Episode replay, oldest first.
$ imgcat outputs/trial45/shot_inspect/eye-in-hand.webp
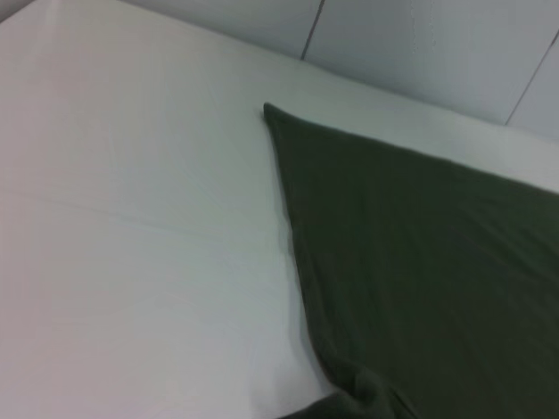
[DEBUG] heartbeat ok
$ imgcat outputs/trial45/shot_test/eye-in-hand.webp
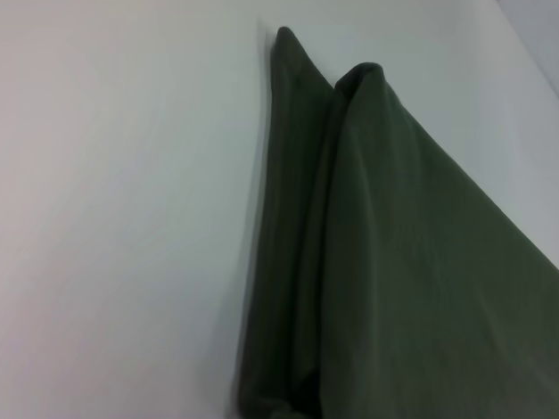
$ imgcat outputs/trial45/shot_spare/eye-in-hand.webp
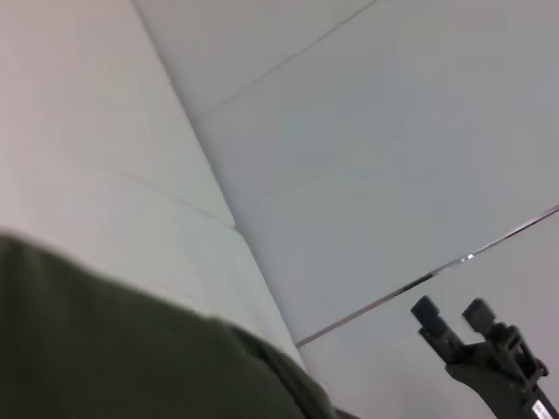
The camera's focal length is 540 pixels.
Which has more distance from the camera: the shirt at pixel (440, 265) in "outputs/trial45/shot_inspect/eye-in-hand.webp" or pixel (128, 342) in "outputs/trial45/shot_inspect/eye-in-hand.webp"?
shirt at pixel (440, 265) in "outputs/trial45/shot_inspect/eye-in-hand.webp"
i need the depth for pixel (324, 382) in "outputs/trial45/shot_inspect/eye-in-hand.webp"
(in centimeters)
28.0
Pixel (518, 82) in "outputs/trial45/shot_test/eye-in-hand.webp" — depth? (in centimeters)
82.6
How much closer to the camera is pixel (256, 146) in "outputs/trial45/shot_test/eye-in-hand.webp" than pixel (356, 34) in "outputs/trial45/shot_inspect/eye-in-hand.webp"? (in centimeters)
61.5
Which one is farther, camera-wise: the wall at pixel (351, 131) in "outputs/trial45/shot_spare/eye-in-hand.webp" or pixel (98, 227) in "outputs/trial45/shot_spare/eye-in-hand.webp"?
wall at pixel (351, 131) in "outputs/trial45/shot_spare/eye-in-hand.webp"
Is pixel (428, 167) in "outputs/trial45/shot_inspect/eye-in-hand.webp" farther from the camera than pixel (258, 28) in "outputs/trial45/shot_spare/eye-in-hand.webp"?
No.
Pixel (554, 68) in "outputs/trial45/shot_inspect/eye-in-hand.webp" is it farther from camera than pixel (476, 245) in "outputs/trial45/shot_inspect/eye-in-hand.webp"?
Yes.
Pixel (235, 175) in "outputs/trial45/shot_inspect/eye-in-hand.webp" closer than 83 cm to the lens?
Yes.
